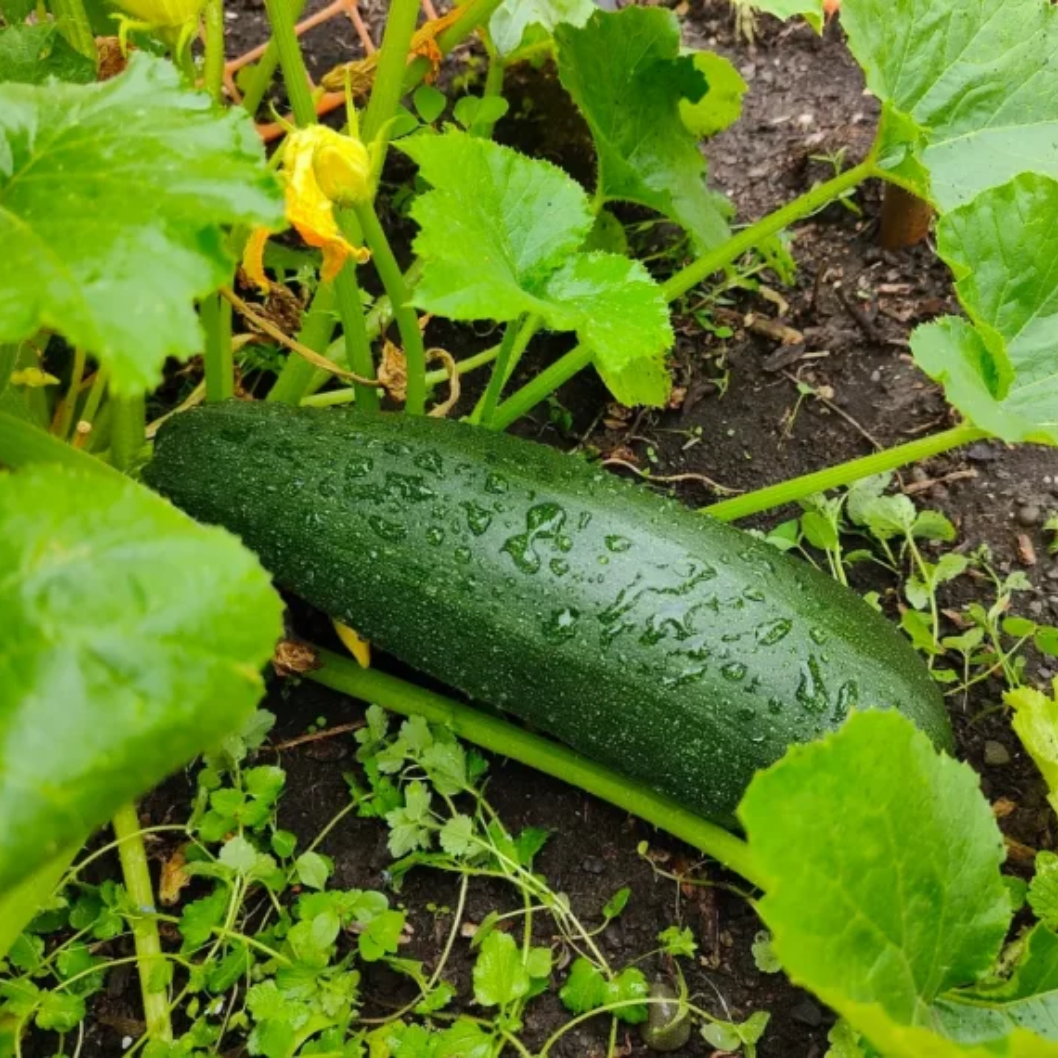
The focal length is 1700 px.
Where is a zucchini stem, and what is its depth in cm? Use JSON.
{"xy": [537, 758], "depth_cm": 81.0}
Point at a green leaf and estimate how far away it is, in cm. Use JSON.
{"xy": [877, 867], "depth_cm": 59.5}
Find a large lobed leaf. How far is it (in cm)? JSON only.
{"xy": [533, 258], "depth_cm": 72.1}
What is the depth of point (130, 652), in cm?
50.9
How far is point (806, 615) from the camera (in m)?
0.789
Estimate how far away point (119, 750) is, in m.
0.504
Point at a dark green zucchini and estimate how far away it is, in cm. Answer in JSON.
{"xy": [552, 587], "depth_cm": 77.1}
